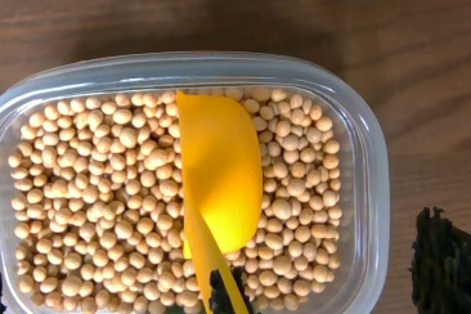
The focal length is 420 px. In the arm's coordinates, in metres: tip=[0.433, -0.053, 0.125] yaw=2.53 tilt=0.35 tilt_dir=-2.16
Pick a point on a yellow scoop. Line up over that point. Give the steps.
Yellow scoop: at (219, 140)
Spot straight below the gripper: (193, 210)
Offset right in the picture: about 0.010 m
Offset up in the picture: about 0.023 m
Picture right, in the arm's axes = (cos(yaw), sin(yaw)) = (cos(2.53), sin(2.53)) = (-0.819, 0.574)
Picture up, in the arm's axes = (-sin(yaw), cos(yaw)) = (-0.574, -0.819)
Move = offset right * picture right + offset up * picture up = 0.010 * (-0.819, 0.574) + 0.023 * (-0.574, -0.819) = (-0.021, -0.013) m
Goal = tip + move = (0.433, -0.053) + (-0.021, -0.013) = (0.412, -0.066) m
Length of the move = sqrt((-0.021)^2 + (-0.013)^2) = 0.025 m
Already lined up (within 0.02 m)? 0.025 >= 0.02, so no
